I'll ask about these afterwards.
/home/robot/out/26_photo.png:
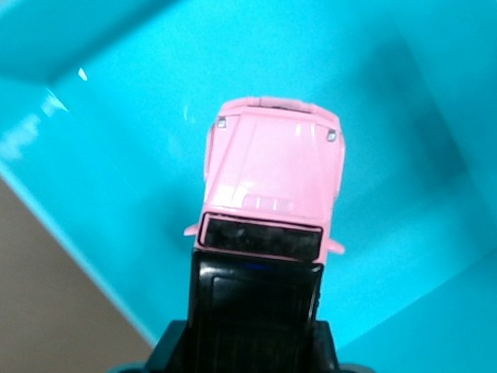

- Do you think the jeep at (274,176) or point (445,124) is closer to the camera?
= jeep at (274,176)
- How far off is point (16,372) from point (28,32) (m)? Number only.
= 0.216
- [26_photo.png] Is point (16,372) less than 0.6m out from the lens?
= yep
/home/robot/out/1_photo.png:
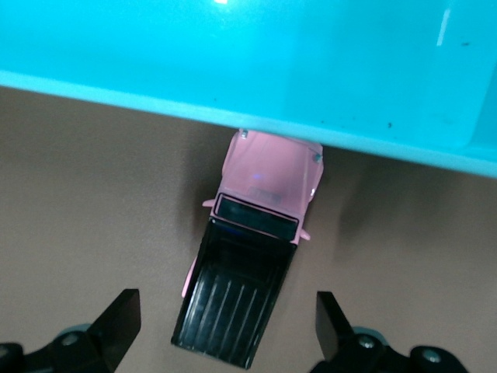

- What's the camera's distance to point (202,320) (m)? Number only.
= 0.162
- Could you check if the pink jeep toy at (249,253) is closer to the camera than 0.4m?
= yep
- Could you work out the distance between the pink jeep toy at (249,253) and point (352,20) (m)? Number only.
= 0.133
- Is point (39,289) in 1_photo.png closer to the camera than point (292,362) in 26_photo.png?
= nope
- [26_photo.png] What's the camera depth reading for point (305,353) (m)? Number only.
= 0.138
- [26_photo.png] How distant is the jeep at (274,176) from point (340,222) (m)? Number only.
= 0.144
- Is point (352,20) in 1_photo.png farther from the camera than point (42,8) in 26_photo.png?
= nope
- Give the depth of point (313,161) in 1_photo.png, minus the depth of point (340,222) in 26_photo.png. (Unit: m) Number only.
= -0.122
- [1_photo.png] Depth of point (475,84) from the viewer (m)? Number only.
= 0.151
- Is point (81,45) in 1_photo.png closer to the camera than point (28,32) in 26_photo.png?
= yep
